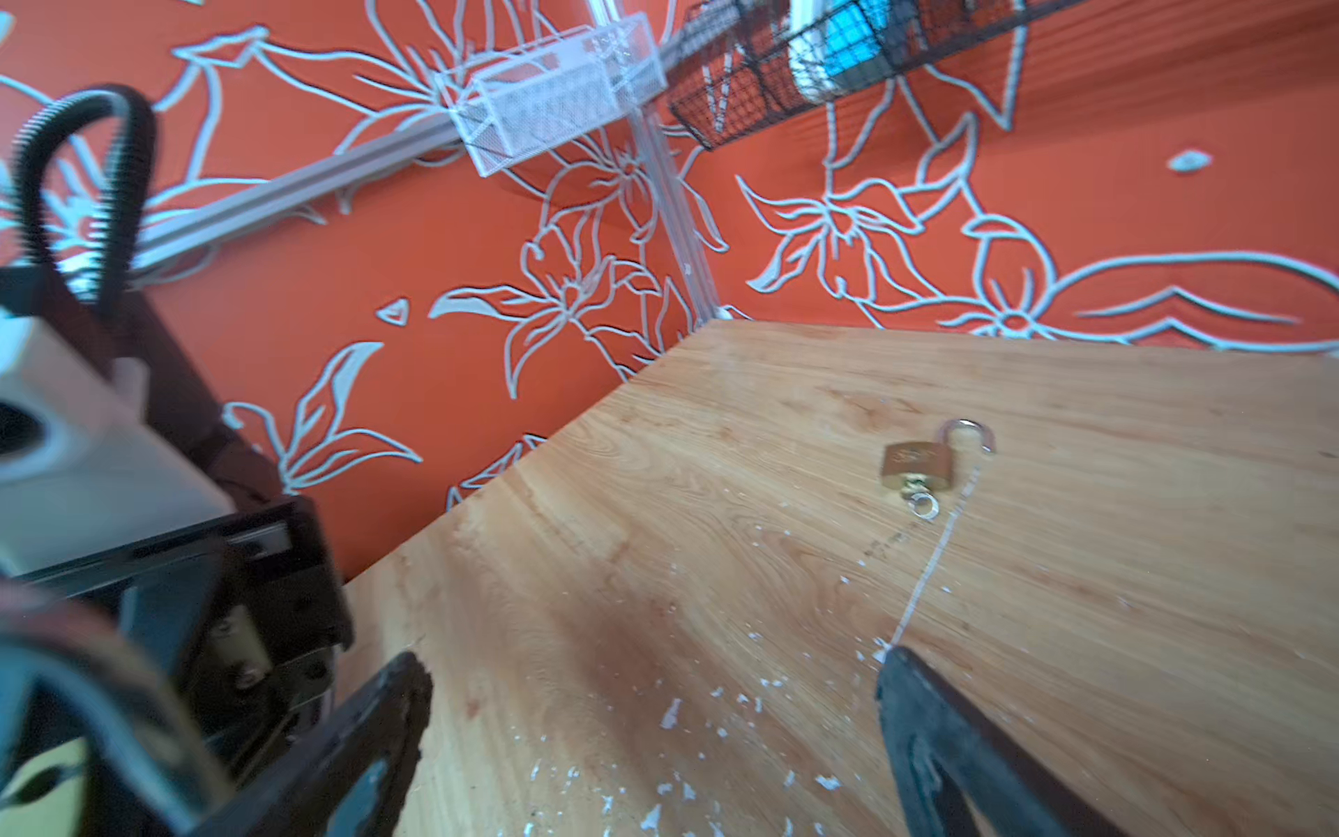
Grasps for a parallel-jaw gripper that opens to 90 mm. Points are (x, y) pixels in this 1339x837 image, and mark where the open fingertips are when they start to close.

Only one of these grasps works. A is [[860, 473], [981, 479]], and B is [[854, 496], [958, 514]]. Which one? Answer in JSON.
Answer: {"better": "A", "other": "slips"}

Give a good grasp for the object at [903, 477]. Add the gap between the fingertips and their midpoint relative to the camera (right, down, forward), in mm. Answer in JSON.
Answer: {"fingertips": [[868, 481], [970, 471]], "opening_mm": 74, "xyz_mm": [217, 56, 385]}

